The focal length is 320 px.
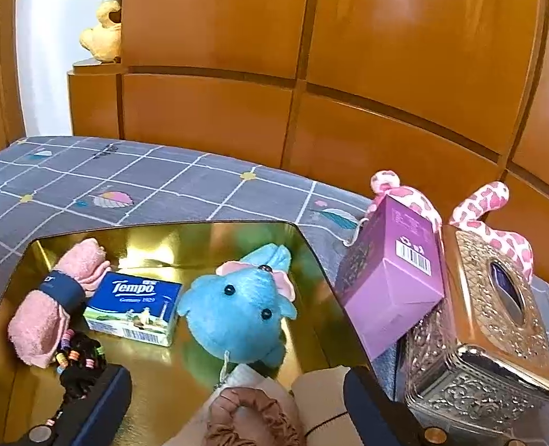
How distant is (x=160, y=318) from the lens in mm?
225

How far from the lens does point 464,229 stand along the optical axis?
11.86 inches

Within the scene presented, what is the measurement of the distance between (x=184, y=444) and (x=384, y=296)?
179mm

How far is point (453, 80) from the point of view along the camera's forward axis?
1.414 ft

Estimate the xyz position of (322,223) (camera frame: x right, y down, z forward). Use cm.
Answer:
(6.6, -0.1, 43.6)

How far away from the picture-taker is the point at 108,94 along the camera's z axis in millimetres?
631

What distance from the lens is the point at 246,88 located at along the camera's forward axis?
0.548m

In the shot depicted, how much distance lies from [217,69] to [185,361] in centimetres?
51.5

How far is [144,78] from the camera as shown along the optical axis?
0.589 m

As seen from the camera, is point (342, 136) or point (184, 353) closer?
point (184, 353)

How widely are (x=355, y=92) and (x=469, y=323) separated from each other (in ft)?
1.397

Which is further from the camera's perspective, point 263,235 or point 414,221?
point 263,235

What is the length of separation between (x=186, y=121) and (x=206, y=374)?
20.70 inches

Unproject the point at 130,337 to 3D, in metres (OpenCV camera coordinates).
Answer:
(-0.114, 0.089, 0.225)

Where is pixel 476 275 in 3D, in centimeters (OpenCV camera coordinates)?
(16.5, 3.4, 22.0)

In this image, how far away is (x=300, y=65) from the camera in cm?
50.5

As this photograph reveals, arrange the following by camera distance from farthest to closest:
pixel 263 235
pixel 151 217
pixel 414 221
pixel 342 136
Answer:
1. pixel 342 136
2. pixel 151 217
3. pixel 263 235
4. pixel 414 221

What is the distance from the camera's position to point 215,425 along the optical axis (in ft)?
0.566

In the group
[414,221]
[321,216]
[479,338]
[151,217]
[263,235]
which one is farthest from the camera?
[321,216]

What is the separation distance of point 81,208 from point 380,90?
1.630 feet

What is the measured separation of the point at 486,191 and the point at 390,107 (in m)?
0.226

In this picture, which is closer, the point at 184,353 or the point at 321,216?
the point at 184,353

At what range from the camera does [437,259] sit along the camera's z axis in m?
0.249
